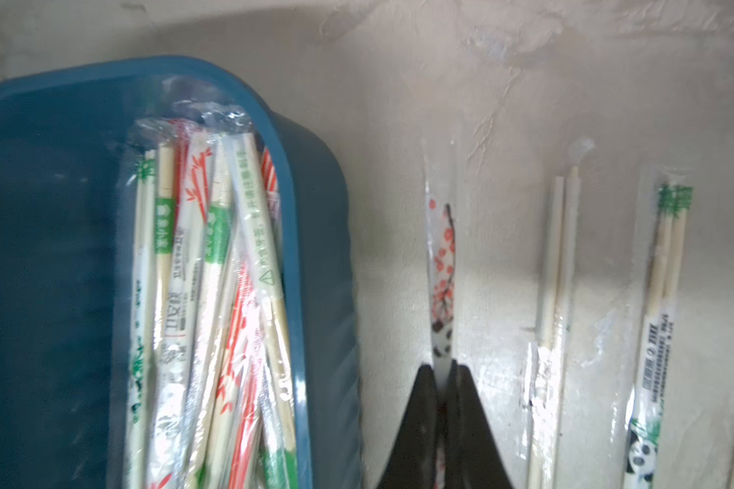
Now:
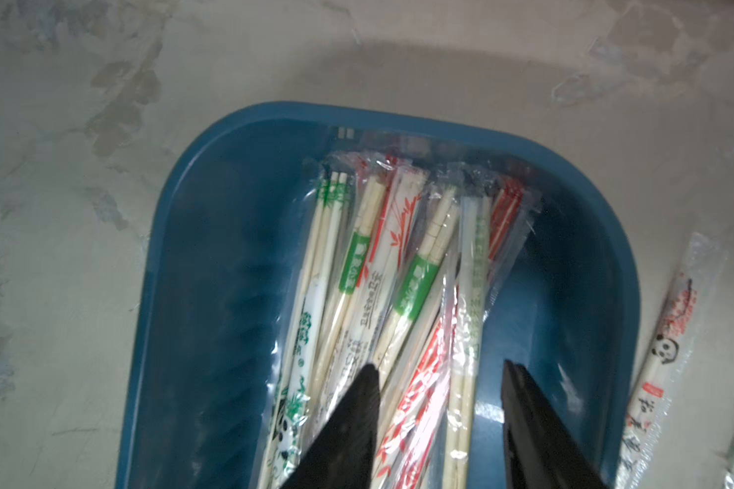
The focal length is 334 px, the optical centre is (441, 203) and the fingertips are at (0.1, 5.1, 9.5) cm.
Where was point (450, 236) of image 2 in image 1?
[229, 178]
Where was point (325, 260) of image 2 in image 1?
[146, 230]
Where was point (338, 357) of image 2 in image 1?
[166, 312]
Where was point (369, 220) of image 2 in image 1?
[166, 182]
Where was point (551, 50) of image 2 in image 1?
out of view
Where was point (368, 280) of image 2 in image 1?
[176, 236]
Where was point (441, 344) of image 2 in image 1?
[248, 279]
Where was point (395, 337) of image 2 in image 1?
[210, 283]
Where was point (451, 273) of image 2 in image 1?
[237, 211]
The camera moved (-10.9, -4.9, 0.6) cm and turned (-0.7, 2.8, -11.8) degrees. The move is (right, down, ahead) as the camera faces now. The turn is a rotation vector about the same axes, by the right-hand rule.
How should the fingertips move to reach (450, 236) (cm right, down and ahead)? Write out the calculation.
In image 1: (229, 178)
Lens distortion: small
Corrected for the turn = (229, 178) rotated by (0.7, -2.8, 11.8) degrees = (216, 127)
Parallax in x = 216 − 450 = -234 px
Pixels from centre = 216 − 441 = -225 px
Depth = (focal length × move right − pixels from centre × move ahead) / parallax = (334 × (-10.9) − (-225) × 0.6) / (-234) = (-3640.6 − (-135)) / (-234) = -3505.6 / (-234) = 15.0 cm
Right of the camera = (x − centre x) × depth / focal length = (450 − 441) × 15.0 / 334 = 0.4 cm
Down from the camera = (y − centre y) × depth / focal length = (236 − 203) × 15.0 / 334 = 1.5 cm
Offset = (right, down, depth) − fingertips = (0.4, 1.5, 15.0) − (0.1, 5.1, 9.5) = (0.3, -3.6, 5.5) cm
Between the fingers? no
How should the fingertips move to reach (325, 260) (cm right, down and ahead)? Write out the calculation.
In image 1: (146, 230)
Lens distortion: small
Corrected for the turn = (146, 230) rotated by (0.7, -2.8, 11.8) degrees = (117, 162)
Parallax in x = 117 − 325 = -208 px
Pixels from centre = 117 − 441 = -324 px
Depth = (focal length × move right − pixels from centre × move ahead) / parallax = (334 × (-10.9) − (-324) × 0.6) / (-208) = (-3640.6 − (-194.4)) / (-208) = -3446.2 / (-208) = 16.6 cm
Right of the camera = (x − centre x) × depth / focal length = (325 − 441) × 16.6 / 334 = -5.8 cm
Down from the camera = (y − centre y) × depth / focal length = (260 − 203) × 16.6 / 334 = 2.8 cm
Offset = (right, down, depth) − fingertips = (-5.8, 2.8, 16.6) − (0.1, 5.1, 9.5) = (-5.9, -2.3, 7.1) cm
Between the fingers? no
